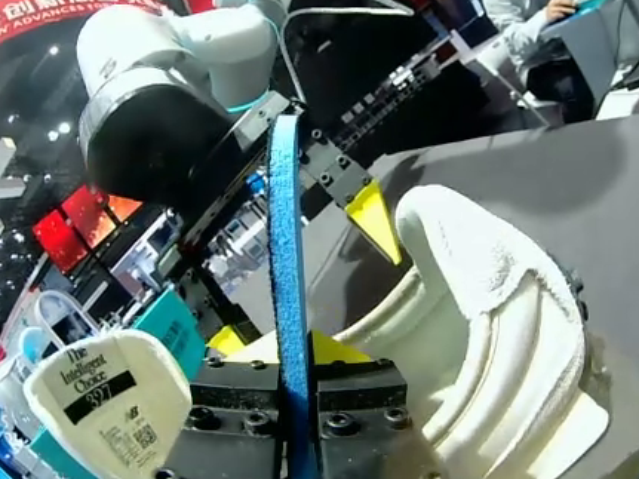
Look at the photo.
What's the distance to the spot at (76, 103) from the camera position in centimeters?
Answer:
367.0
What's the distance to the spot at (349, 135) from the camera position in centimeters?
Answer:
231.0
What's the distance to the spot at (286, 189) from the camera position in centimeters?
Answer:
7.8
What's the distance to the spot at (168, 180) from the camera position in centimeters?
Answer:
16.0
